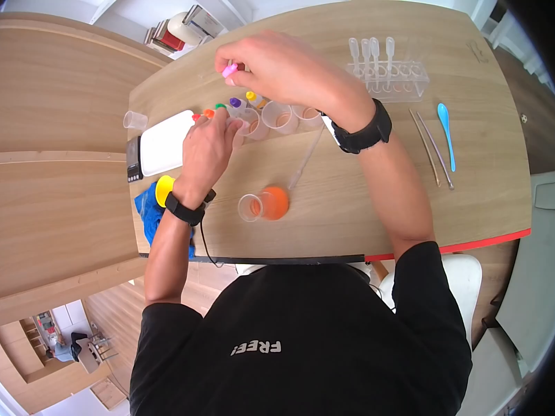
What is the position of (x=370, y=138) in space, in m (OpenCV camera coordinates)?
(0.089, -0.065, 0.182)

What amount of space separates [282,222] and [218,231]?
5.96 inches

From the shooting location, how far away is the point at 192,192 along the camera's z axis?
288 millimetres

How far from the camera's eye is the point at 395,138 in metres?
0.197

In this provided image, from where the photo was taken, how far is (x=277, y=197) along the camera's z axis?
15.38 inches

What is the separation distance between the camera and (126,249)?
0.680 meters

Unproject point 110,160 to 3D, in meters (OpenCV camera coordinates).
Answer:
(-0.660, -0.201, 0.647)

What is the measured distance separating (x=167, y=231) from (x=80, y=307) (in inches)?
146.80

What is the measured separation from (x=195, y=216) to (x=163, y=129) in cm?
31.6

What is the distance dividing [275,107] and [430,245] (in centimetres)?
37.1

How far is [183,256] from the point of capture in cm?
32.7

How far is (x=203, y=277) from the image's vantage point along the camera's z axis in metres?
1.392

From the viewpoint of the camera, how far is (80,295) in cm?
50.2

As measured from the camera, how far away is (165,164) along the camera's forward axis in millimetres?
476

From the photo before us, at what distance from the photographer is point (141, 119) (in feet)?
1.664

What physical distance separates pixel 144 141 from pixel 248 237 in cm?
39.8

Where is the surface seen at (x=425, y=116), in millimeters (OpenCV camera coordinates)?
(281, -169, 301)

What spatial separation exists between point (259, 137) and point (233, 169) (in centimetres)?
8.7
